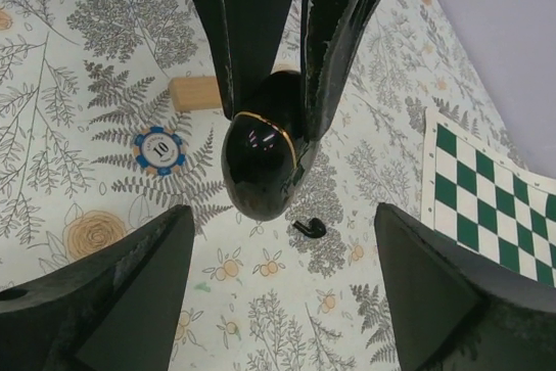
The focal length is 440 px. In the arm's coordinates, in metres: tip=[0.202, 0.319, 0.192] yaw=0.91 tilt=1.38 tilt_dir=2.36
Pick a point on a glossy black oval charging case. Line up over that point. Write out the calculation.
Glossy black oval charging case: at (267, 152)
Where the gripper would land: (282, 214)
Offset right in the image ≈ -0.017 m
Offset up in the image ≈ 0.010 m
Image right, in the arm's axes = (cos(yaw), sin(yaw)) = (cos(0.91), sin(0.91)) = (0.614, 0.790)
Image up, in the arm's axes = (-sin(yaw), cos(yaw)) = (-0.790, 0.614)
Move = offset right · image right + offset up · image up = -0.017 · (0.614, 0.790) + 0.010 · (-0.790, 0.614) = (-0.018, -0.007) m
New position = tip + move = (0.202, 0.319) + (-0.018, -0.007) = (0.184, 0.312) m
Length of the move = √((-0.018)² + (-0.007)²) = 0.019 m
Lined up to begin with (within 0.02 m)? 0.019 < 0.02, so yes
